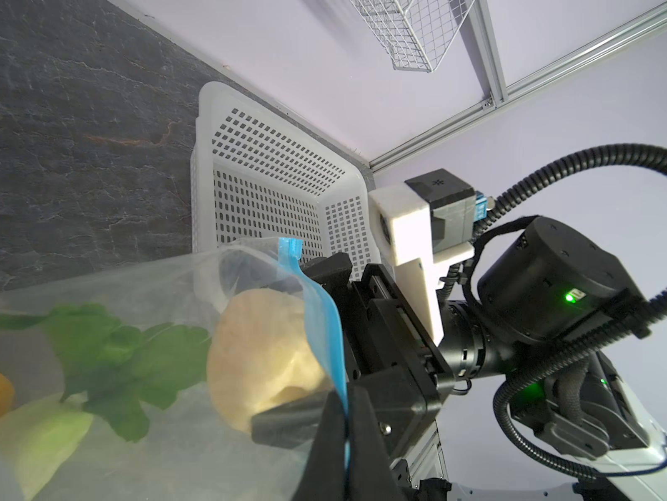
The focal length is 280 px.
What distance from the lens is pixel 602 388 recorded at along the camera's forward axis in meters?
0.193

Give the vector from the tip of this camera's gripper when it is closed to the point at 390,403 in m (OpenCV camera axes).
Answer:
(0.025, 0.018, 0.038)

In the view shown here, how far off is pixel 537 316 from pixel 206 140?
326 mm

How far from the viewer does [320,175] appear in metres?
0.539

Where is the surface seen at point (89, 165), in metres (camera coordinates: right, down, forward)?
(-0.258, -0.083, 0.303)

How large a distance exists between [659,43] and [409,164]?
0.565 m

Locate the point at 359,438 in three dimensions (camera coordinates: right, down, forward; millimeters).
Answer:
(7, 43, 69)

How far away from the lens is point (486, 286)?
0.641 ft

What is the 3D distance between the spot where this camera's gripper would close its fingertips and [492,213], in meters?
0.120

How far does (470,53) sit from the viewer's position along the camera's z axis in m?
0.593

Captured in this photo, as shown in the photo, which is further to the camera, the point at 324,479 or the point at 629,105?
the point at 629,105

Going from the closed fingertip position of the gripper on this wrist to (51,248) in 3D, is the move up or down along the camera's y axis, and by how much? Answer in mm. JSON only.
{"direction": "up", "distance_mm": 51}

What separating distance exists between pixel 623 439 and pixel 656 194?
0.634 m

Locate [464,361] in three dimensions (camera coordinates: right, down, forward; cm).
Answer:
(8.8, 7.0, 18.8)

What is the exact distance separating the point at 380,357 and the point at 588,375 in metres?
0.161

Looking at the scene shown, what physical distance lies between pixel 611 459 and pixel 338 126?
2.384 feet

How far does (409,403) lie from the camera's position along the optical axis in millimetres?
132

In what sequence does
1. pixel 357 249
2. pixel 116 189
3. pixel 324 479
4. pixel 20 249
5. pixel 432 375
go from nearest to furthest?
pixel 324 479 < pixel 432 375 < pixel 20 249 < pixel 116 189 < pixel 357 249

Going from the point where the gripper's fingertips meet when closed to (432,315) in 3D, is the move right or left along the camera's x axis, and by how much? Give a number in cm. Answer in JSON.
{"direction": "right", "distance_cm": 5.5}

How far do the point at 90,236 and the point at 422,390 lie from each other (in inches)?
13.14

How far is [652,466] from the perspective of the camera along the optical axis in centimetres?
20.3

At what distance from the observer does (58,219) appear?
0.898 feet

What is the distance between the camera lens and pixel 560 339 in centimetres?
17.8

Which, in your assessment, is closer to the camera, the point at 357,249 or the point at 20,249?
the point at 20,249

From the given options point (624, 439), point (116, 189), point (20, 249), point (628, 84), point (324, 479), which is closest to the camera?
point (324, 479)

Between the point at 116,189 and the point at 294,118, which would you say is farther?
the point at 294,118

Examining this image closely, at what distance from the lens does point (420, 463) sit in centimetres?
67.3
